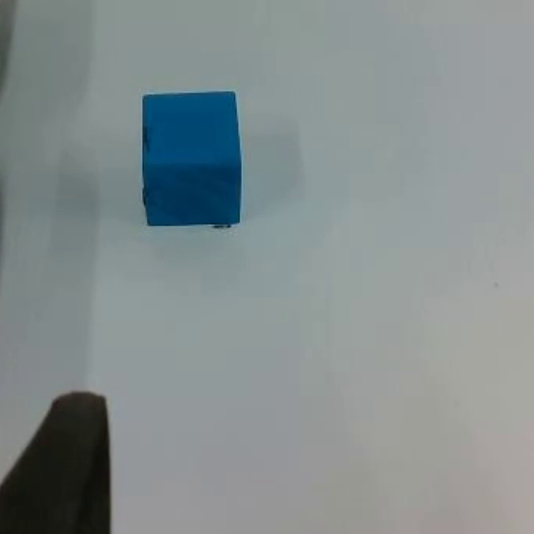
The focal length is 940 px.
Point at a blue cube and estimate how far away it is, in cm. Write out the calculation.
Pixel: (189, 157)
Edge pixels: (192, 93), (192, 225)
Span in the image = 225 - 93 = 132 px
Physical span ≈ 6.7 cm
Distance from the camera = focal length * physical span / span in the image = 940 * 6.7 / 132 = 47.7 cm
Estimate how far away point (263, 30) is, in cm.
58.2
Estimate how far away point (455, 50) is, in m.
0.559
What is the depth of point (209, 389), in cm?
42.5
